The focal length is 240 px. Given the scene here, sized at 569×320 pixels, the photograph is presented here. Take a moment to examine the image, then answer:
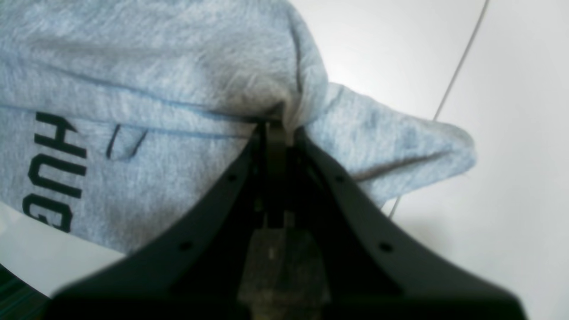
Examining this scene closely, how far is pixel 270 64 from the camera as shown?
121 millimetres

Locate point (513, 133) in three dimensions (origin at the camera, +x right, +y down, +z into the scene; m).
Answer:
(0.119, -0.014, 0.126)

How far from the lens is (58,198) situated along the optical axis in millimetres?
145

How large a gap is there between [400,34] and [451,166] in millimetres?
73

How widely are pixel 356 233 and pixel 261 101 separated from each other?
8.2cm

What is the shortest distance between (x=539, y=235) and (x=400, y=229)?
133mm

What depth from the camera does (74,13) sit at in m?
0.137

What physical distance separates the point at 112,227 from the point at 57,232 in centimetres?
5.5

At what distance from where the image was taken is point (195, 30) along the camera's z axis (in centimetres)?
12.8

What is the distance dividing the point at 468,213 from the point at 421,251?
0.341ft

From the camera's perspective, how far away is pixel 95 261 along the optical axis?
0.520 feet

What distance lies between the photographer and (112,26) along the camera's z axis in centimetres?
13.5

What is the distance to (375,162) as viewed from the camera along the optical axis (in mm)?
124

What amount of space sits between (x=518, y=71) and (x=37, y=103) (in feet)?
0.839

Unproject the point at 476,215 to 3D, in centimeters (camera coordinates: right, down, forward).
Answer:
(10.6, 3.0, 13.4)

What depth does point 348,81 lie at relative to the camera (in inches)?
4.95

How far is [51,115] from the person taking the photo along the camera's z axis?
0.452ft

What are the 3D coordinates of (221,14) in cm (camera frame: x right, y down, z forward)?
(-3.4, -7.6, 12.6)
